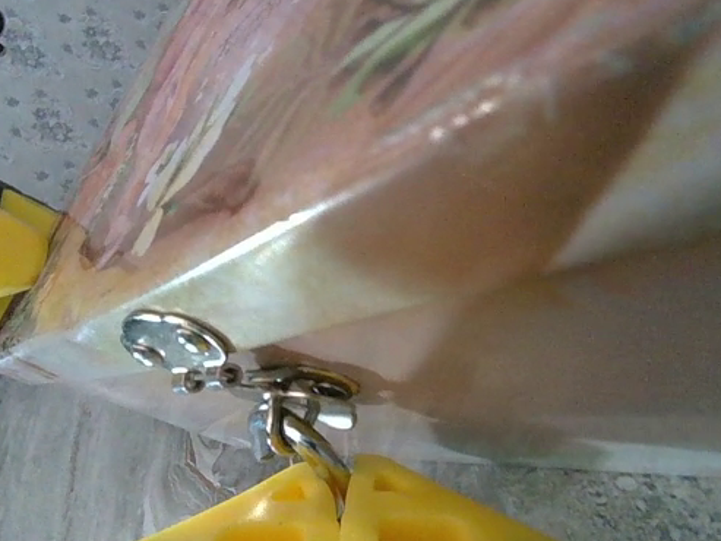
true distance pixel x=170, y=177 to pixel x=185, y=341: 28 millimeters
camera depth of pixel x=167, y=525: 210 millimeters
depth at pixel x=661, y=395: 69 millimeters
pixel x=170, y=177 distance from viewpoint: 88 millimeters
